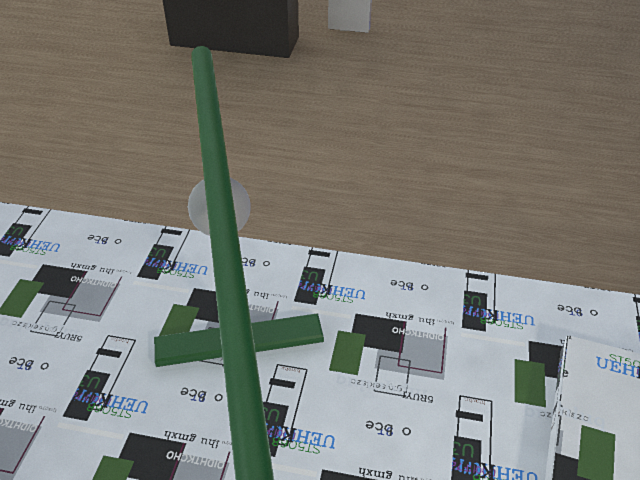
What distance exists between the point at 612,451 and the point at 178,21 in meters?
2.185

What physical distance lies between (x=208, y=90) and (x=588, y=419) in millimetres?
414

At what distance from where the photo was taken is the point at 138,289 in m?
0.714

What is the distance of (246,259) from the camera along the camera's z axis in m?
0.745

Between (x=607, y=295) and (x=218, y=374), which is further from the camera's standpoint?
(x=607, y=295)

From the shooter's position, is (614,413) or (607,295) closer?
(614,413)

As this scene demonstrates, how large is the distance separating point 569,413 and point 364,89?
1805mm

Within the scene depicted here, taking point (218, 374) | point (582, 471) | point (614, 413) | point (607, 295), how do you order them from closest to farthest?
point (582, 471)
point (614, 413)
point (218, 374)
point (607, 295)

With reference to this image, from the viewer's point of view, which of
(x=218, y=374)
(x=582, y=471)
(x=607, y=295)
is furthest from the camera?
(x=607, y=295)

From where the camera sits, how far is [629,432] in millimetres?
568

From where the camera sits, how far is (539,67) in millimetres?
2367

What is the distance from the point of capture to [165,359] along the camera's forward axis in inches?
25.11

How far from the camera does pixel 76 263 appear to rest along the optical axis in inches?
29.14

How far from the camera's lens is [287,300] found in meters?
0.703

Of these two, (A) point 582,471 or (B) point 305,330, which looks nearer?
(A) point 582,471

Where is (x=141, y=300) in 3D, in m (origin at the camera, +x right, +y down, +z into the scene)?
(-0.183, 0.062, 0.703)

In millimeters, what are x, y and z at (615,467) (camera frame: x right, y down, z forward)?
(235, 181, 546)

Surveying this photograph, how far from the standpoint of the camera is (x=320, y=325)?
667 millimetres

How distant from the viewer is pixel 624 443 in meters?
0.561

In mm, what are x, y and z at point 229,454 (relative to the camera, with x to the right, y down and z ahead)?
(-77, 182, 581)

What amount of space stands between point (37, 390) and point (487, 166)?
1.579 metres

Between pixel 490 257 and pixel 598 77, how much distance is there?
0.993 metres
